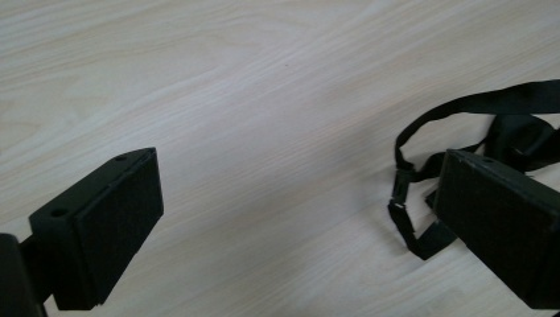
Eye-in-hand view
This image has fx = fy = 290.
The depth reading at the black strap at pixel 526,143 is 7.2 inches.
